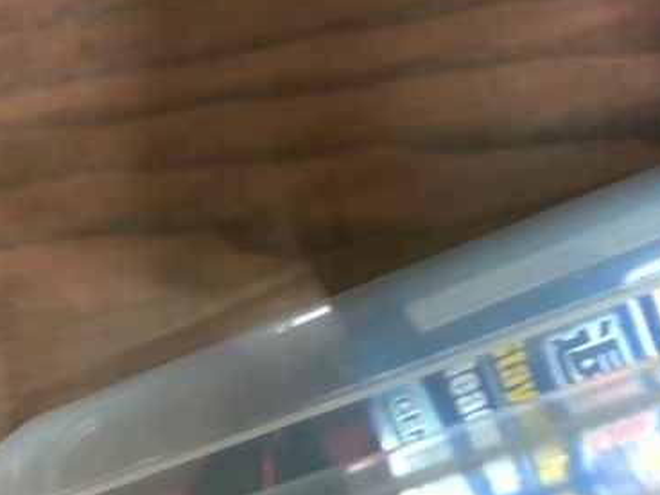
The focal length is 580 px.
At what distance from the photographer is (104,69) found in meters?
0.123

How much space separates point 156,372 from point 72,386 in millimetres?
22

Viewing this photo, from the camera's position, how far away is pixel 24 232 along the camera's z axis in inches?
5.06

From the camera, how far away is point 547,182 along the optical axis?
129 millimetres

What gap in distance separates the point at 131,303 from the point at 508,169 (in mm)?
89

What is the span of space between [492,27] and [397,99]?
0.077 ft

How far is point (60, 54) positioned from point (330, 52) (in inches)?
2.35

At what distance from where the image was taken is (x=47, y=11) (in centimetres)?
12.1

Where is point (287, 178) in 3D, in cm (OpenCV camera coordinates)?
(-1.0, -1.5, 12.8)

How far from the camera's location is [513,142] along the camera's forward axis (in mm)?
128

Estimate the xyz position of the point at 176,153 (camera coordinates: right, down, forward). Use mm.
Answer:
(-34, -21, 126)

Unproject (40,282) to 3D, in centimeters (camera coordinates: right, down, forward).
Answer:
(-6.9, 0.8, 13.0)

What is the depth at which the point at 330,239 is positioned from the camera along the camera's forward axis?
0.427 feet

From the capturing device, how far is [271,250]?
13.0cm

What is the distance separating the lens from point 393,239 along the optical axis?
131 millimetres

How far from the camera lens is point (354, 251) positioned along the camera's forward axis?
13.1 centimetres

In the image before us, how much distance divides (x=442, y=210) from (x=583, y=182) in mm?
29

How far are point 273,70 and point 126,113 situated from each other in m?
0.034
